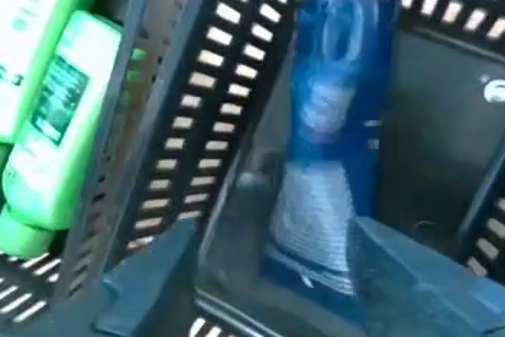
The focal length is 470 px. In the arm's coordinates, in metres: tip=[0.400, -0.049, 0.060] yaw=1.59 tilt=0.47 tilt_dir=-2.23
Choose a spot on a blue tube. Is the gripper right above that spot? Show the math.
Blue tube: pixel (324, 136)
Where the gripper would land: (322, 217)
Error right in the image ≈ 0.002 m
Error up in the image ≈ 0.025 m
Image right, in the arm's axes = (cos(yaw), sin(yaw)) = (cos(1.59), sin(1.59)) = (-0.019, 1.000)
Image up, in the arm's axes = (-sin(yaw), cos(yaw)) = (-1.000, -0.019)
Move = error right × image right + error up × image up = 0.002 × (-0.019, 1.000) + 0.025 × (-1.000, -0.019) = (-0.025, 0.002) m
Goal = tip + move = (0.400, -0.049) + (-0.025, 0.002) = (0.375, -0.047) m
Length of the move = √((-0.025)² + 0.002²) = 0.025 m
Lined up (within 0.02 m)? 0.025 ≥ 0.02, so no
